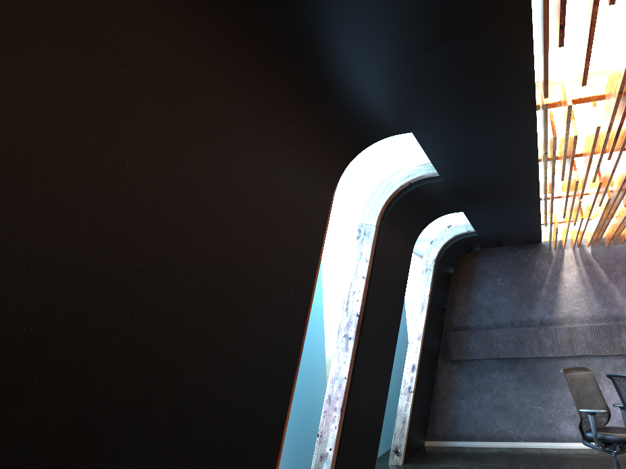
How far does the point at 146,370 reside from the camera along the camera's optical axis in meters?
2.72

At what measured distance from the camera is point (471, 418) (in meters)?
9.89

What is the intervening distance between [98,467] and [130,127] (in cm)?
138

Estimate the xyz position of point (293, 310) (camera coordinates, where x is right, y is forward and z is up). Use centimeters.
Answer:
(-13, 414, -51)

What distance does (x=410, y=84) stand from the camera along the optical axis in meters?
3.51

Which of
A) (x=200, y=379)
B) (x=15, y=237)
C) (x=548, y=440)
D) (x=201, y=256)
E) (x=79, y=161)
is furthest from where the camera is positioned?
(x=548, y=440)

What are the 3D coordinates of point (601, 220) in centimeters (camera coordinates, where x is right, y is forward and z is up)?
(354, 731, 18)

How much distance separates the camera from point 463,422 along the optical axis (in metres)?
9.92

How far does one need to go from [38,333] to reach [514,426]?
8.95 metres

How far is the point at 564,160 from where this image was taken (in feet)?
15.6

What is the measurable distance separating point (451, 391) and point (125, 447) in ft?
26.7

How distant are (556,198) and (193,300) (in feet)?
17.0

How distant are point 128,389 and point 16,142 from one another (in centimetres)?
123

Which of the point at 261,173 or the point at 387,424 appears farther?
the point at 387,424

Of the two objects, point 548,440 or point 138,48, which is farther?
point 548,440

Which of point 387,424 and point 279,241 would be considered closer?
point 279,241

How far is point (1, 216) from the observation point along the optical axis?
73.3 inches

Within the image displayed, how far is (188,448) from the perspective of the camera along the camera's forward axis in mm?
3172

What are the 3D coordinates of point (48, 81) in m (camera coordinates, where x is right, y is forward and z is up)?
(-0.87, 1.91, 0.50)

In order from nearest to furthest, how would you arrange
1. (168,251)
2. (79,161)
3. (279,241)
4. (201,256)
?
(79,161) → (168,251) → (201,256) → (279,241)

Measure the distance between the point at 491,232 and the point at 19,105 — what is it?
7.57m

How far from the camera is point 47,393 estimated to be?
7.23 ft

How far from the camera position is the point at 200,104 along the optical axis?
8.89 feet
